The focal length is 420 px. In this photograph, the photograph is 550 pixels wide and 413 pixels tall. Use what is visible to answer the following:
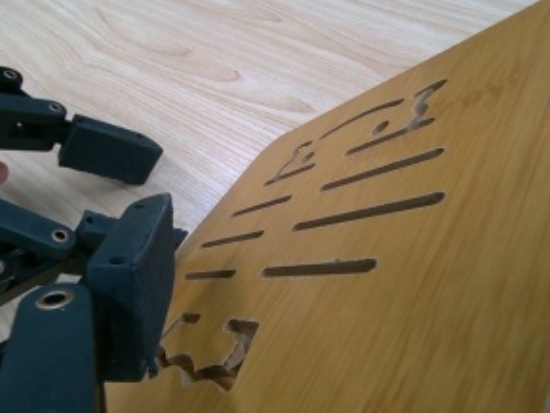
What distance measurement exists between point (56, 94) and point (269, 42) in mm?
134

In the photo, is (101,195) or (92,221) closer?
(92,221)

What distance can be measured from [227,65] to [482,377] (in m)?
0.23

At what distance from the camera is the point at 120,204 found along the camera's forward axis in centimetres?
18.6

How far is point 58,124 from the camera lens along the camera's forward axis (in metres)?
0.16

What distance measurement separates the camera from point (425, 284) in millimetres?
63

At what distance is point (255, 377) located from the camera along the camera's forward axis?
0.07 meters

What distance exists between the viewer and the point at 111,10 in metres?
0.29

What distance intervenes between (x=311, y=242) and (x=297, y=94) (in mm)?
156

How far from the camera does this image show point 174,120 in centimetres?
21.9

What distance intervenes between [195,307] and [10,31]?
0.934 ft

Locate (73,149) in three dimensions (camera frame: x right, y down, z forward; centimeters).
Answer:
(-8.4, -2.4, 16.6)

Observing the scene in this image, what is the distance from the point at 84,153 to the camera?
0.17 m

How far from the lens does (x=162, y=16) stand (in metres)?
0.28

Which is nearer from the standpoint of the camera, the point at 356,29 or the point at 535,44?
the point at 535,44

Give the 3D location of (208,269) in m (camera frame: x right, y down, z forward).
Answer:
(-0.020, 0.019, 0.124)

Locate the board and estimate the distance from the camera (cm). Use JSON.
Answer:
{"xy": [440, 299], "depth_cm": 5.9}

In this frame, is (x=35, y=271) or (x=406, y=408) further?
(x=35, y=271)
